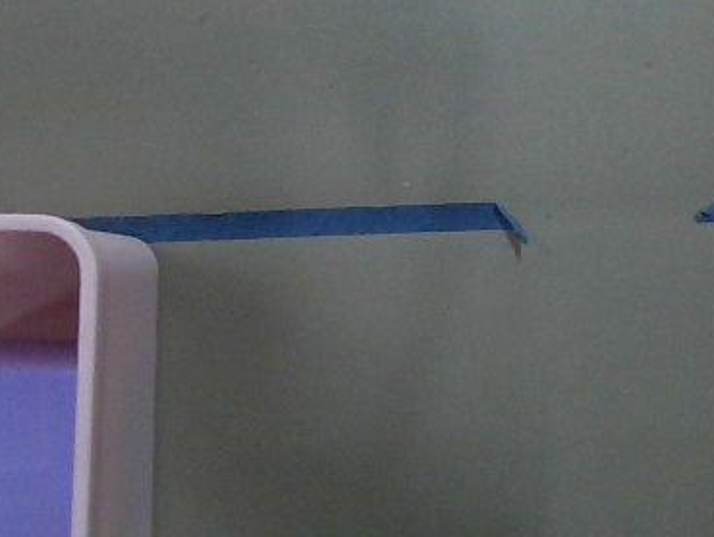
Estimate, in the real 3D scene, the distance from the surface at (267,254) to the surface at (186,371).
52 mm

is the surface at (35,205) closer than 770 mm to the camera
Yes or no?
Yes

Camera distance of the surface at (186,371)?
327 mm

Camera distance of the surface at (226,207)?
322 mm

